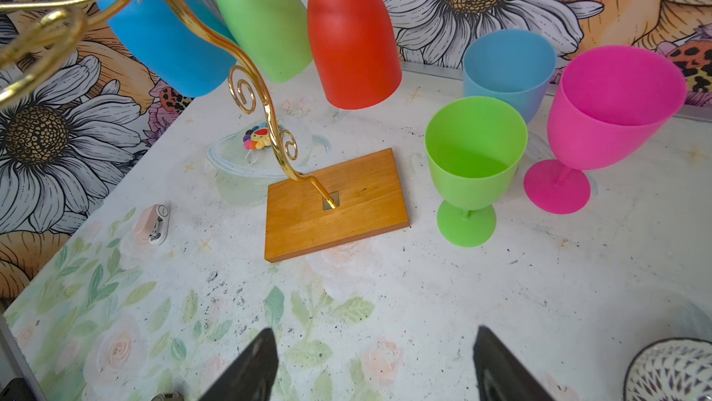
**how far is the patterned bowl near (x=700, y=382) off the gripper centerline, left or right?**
right 27.9 centimeters

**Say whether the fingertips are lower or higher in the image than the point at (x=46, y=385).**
higher

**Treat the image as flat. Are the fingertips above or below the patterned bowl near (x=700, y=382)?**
above

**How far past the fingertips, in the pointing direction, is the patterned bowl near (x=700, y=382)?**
7.6 centimeters

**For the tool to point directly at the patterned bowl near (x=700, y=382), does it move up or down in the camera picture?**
down

